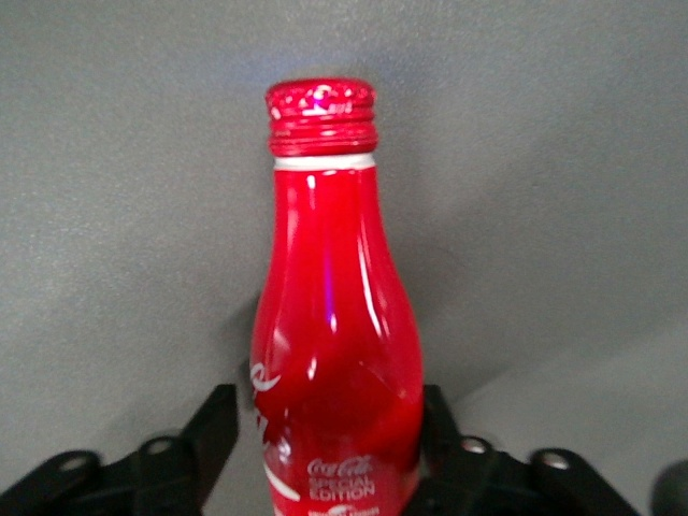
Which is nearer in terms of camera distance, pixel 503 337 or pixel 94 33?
pixel 94 33

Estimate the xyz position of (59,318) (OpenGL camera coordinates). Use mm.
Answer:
(-102, -21, -145)

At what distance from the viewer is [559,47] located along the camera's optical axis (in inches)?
5.26

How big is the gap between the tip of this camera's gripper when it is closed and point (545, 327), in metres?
0.09

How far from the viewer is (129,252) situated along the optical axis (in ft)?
0.46

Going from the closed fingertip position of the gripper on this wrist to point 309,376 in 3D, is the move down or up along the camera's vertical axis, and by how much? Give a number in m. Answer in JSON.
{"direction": "up", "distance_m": 0.024}

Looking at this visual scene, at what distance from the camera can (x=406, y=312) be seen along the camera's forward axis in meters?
0.12

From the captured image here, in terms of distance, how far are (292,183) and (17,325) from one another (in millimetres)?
119

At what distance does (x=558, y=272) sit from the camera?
0.507ft

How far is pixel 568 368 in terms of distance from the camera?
0.17 m

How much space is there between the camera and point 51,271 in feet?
0.46

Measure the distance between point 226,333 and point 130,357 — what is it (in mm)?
36

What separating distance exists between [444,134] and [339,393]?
0.09 m

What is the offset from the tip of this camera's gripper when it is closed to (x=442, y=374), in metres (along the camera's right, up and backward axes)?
(0.046, 0.008, -0.008)

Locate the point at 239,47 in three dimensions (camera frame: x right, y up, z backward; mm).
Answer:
(-34, 65, -126)

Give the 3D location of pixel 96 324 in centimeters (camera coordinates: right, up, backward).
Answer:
(-9.0, -2.3, -14.7)

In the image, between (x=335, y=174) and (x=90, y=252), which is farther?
(x=90, y=252)

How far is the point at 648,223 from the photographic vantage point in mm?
152

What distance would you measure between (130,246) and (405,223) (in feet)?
0.31

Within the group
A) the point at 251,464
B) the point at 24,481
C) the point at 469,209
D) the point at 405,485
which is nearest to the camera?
the point at 24,481

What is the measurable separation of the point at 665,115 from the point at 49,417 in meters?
0.25

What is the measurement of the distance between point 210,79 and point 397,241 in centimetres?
8.0

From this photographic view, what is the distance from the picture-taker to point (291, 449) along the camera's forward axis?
0.11 meters

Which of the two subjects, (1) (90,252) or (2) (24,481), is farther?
(1) (90,252)

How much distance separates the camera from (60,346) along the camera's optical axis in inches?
5.83

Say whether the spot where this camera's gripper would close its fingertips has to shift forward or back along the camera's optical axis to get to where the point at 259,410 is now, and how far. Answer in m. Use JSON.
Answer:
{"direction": "back", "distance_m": 0.040}

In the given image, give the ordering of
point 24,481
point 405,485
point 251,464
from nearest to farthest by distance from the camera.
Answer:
point 24,481
point 405,485
point 251,464
